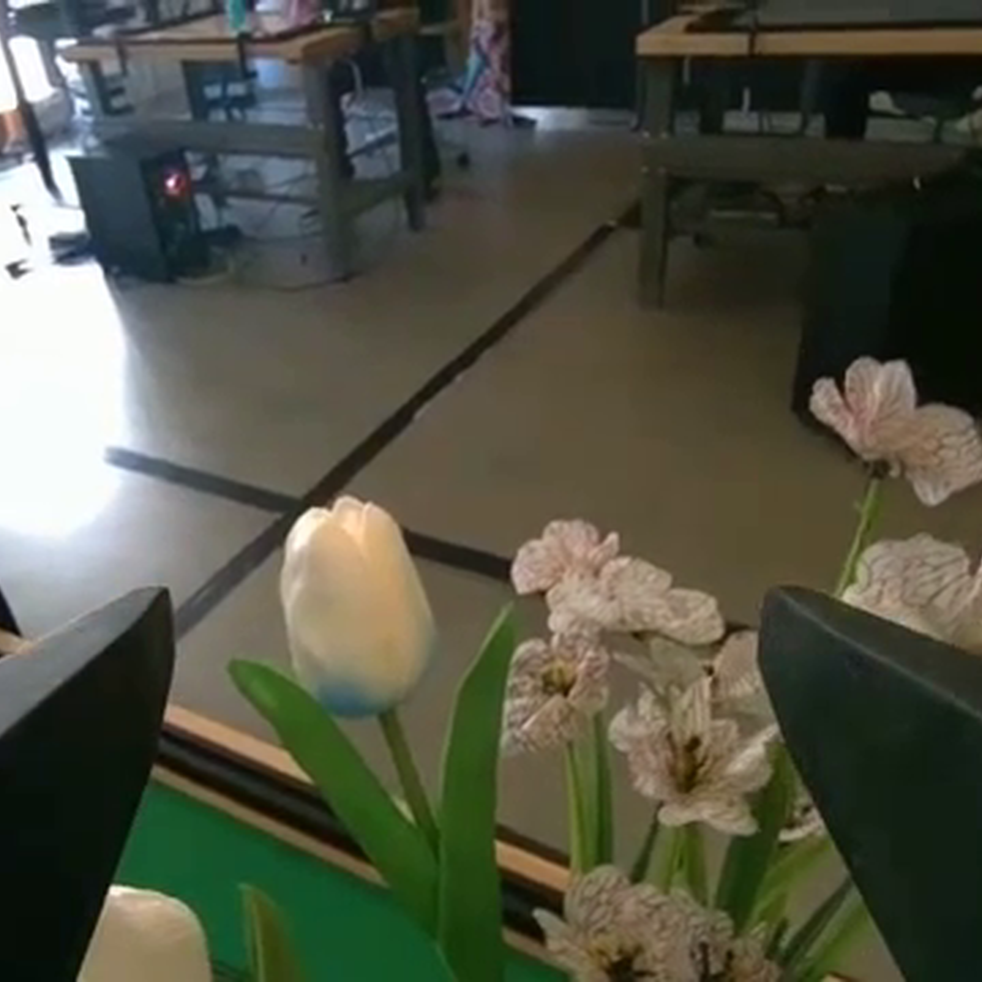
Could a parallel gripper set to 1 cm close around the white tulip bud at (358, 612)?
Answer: no
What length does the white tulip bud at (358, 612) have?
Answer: 5 cm
